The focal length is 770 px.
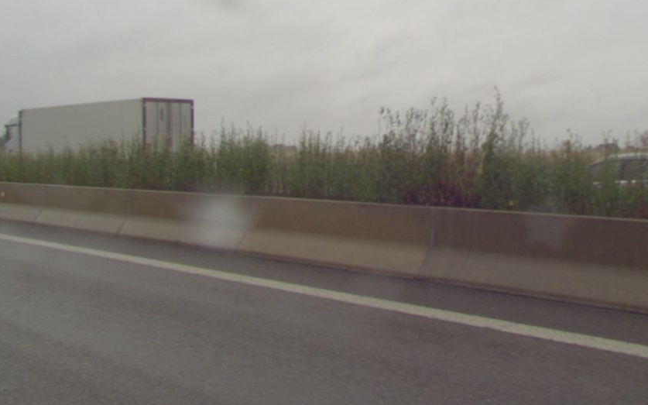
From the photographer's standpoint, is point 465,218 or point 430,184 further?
point 430,184

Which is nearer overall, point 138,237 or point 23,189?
point 138,237

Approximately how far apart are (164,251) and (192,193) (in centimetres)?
185

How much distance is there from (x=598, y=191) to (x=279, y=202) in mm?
4382

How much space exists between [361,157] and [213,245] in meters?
2.49

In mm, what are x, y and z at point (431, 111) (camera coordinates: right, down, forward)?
(1372, -1124, 9714)

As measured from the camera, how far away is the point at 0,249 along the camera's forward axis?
13020 millimetres

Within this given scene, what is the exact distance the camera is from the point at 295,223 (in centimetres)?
1052

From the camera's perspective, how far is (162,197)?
13090 mm

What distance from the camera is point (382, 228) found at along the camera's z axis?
30.4 feet

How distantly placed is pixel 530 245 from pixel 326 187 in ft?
15.7

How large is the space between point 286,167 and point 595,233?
20.9 ft

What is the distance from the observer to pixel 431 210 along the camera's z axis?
8643mm

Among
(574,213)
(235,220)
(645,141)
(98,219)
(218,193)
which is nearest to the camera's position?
(645,141)

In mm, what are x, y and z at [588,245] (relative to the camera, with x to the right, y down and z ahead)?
(2517, 413, 7146)

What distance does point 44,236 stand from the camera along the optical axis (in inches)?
585

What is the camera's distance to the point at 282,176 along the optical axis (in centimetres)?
1289

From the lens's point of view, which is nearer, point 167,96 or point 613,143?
point 613,143

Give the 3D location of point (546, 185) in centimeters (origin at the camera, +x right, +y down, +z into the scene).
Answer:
(258, -18, 873)

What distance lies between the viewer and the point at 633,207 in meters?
7.70

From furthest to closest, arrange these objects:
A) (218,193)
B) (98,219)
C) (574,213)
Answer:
1. (98,219)
2. (218,193)
3. (574,213)

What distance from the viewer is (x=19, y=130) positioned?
4759 centimetres

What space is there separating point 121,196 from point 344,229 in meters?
5.84
